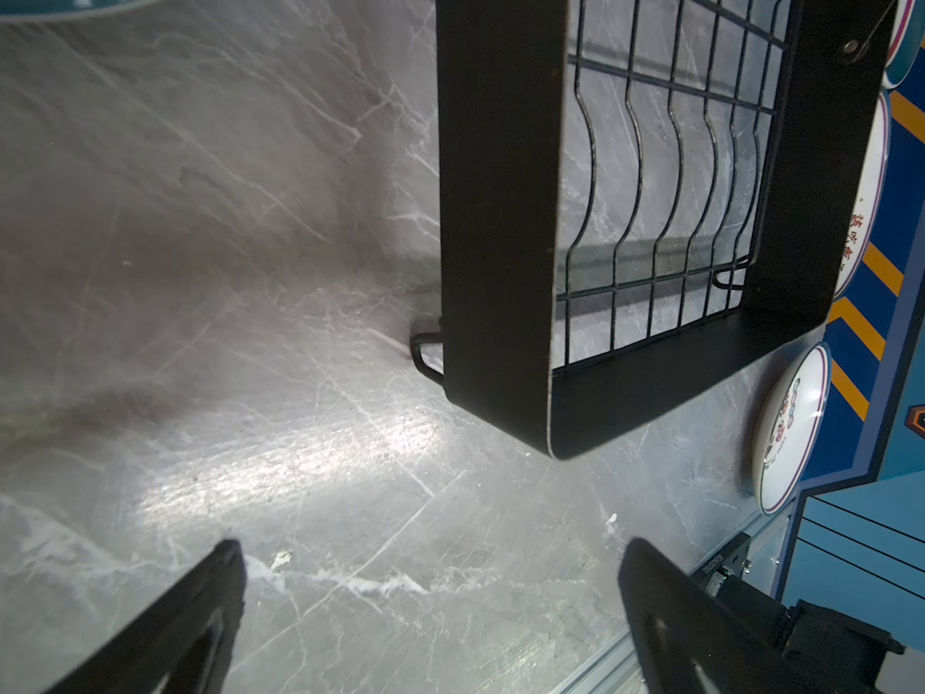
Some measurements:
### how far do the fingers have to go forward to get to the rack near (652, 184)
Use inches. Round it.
The rack near (652, 184) is 7 inches ahead.

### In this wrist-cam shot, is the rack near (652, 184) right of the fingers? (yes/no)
yes

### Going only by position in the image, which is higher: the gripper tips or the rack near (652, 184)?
In the image, the rack near (652, 184) appears higher than the gripper tips.

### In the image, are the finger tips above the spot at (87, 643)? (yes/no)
Yes.

